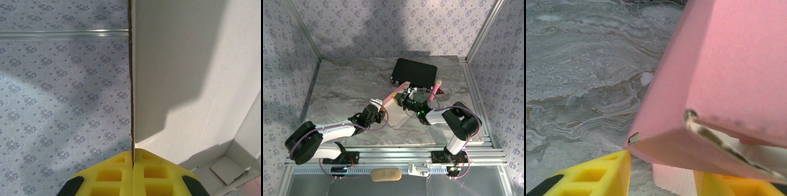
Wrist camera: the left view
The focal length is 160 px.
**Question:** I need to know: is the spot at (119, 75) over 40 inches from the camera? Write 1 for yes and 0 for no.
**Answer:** 0

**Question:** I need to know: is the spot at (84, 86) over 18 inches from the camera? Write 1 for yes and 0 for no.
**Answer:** 1

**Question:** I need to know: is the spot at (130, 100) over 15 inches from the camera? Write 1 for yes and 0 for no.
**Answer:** 1

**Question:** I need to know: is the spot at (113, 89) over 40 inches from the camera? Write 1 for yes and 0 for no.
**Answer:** 0

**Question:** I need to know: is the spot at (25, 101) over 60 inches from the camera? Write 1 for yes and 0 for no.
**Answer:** 0

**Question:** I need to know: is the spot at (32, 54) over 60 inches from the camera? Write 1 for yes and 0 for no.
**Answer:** 0

